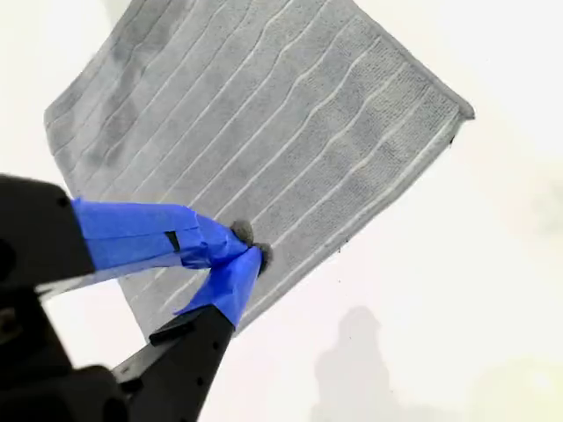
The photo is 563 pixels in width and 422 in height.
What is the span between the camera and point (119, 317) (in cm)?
28.1

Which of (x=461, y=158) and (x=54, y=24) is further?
(x=54, y=24)

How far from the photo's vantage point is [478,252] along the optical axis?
8.07 inches

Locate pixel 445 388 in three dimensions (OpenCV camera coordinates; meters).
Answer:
(0.083, 0.091, 0.205)

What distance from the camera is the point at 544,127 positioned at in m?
0.198

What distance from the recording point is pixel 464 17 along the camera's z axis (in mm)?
212

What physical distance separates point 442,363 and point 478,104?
137 mm

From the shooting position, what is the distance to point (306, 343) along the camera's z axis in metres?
0.233

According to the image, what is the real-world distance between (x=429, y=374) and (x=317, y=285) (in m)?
0.074

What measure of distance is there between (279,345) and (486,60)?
195 mm

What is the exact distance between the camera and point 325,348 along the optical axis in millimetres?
229

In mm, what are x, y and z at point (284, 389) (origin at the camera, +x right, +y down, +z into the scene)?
(0, 107, 237)

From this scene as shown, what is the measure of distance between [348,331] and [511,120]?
0.141 metres

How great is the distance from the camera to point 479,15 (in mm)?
210

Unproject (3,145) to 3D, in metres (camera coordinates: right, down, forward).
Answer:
(-0.240, -0.055, 0.340)

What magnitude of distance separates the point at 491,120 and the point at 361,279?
10.8 centimetres

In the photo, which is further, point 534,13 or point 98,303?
point 98,303

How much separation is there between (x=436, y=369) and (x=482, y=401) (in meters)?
0.025

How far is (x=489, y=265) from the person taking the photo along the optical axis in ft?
0.665

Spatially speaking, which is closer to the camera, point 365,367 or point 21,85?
point 365,367

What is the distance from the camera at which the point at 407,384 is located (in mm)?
212
